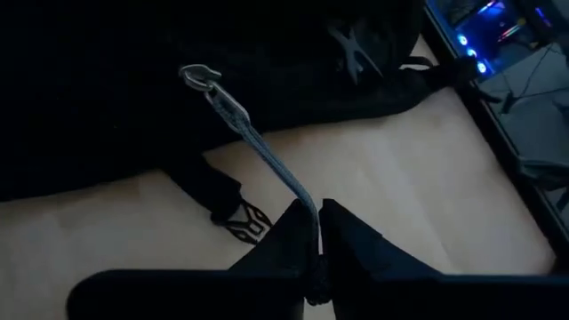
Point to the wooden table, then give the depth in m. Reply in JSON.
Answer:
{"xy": [401, 178], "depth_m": 0.272}

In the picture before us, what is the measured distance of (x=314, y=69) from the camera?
10.00 inches

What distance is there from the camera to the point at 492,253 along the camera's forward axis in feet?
0.953

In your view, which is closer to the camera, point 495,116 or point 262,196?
point 262,196

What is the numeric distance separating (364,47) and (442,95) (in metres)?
0.145

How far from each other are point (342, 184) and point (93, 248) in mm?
176

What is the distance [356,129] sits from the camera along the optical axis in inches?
10.59

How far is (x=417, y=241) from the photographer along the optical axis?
0.254 metres

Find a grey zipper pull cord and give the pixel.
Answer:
[270,161]

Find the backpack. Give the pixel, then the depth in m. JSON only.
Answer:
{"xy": [133, 98], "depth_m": 0.191}

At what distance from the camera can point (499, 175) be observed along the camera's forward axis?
0.346m

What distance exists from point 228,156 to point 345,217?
0.136 m

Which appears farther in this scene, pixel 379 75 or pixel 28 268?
pixel 379 75

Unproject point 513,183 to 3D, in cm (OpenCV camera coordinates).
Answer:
(28.0, 2.7, 35.3)

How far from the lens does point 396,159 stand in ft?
0.915

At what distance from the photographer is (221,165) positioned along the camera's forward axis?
0.204 metres

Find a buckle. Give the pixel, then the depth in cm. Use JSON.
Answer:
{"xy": [233, 216], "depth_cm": 19.5}

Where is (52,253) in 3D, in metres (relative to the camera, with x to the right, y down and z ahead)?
(-0.122, 0.048, 0.149)

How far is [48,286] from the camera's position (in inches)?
5.67

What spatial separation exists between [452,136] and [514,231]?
12.5 centimetres

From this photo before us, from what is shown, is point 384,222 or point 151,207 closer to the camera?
point 151,207
